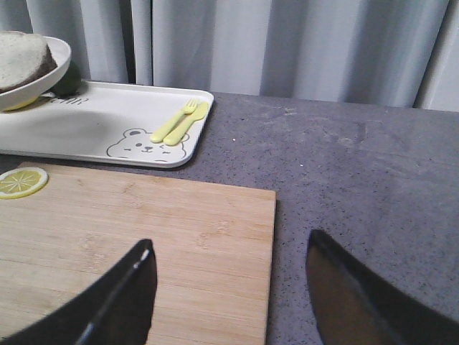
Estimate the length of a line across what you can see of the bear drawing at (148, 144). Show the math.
Real size ≈ 10.1 cm
Edges: (118, 141), (183, 148)
Size in the image = √((183 − 118)² + (148 − 141)²) = 65 px
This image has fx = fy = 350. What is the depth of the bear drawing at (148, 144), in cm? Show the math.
Distance from the camera = focal length × real size / size in the image = 350 × 10.1 / 65 = 54.4 cm
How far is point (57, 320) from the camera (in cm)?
7.0
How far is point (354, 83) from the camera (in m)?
0.70
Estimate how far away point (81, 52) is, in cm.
77.0
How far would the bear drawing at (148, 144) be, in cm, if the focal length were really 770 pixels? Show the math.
Distance from the camera = focal length × real size / size in the image = 770 × 10.1 / 65 = 119.6 cm
